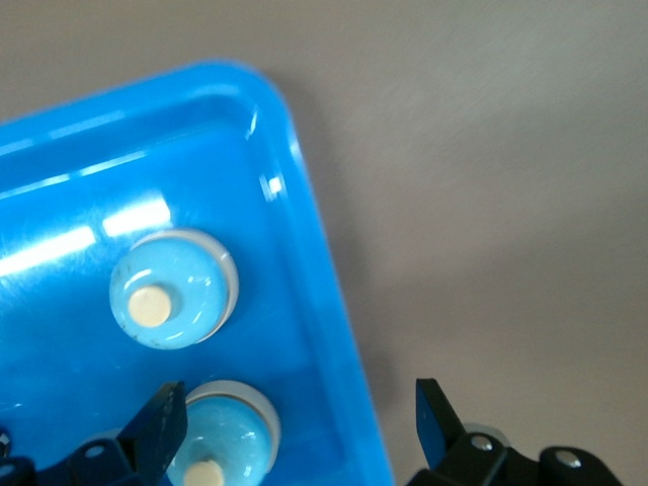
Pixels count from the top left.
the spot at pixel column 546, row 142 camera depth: 211 millimeters
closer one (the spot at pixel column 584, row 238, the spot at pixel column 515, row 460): The spot at pixel column 515, row 460
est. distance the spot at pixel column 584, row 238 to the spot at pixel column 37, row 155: 293 millimeters
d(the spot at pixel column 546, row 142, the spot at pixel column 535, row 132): 8 millimeters
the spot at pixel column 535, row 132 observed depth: 210 millimeters
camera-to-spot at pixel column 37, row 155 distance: 194 millimeters
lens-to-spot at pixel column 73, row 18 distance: 209 millimeters
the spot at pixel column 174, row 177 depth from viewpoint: 217 millimeters
